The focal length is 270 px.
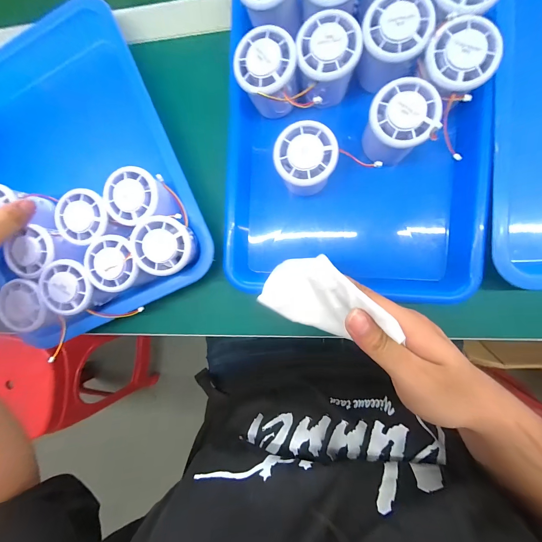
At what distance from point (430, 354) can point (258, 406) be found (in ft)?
0.729

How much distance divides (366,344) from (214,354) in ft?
1.142

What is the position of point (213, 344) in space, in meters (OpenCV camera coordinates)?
(-0.107, 0.135, 0.490)

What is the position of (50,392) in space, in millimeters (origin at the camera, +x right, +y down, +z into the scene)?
(-570, 315, 688)

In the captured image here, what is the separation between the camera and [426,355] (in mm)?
186

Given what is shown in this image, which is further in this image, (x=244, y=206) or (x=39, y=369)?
(x=39, y=369)

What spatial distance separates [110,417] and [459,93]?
135.1cm

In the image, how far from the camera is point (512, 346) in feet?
2.181

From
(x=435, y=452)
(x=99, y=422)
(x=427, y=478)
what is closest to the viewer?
(x=427, y=478)

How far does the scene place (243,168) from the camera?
11.34 inches

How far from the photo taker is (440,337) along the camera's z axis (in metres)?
0.191

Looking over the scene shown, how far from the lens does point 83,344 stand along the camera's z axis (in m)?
0.760

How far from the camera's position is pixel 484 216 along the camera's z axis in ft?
0.807

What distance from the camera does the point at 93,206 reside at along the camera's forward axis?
267 millimetres

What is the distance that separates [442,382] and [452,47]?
0.848 ft

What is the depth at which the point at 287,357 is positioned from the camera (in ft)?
1.223

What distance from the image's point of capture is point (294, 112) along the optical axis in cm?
28.4

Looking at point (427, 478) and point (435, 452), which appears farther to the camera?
point (435, 452)

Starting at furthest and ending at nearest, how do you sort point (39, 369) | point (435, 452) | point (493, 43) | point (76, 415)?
1. point (76, 415)
2. point (39, 369)
3. point (435, 452)
4. point (493, 43)

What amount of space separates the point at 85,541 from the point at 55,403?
23.04 inches

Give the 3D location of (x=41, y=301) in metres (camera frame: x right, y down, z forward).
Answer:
(-0.240, 0.032, 0.277)

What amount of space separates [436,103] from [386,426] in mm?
313

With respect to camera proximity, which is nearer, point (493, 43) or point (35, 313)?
point (493, 43)
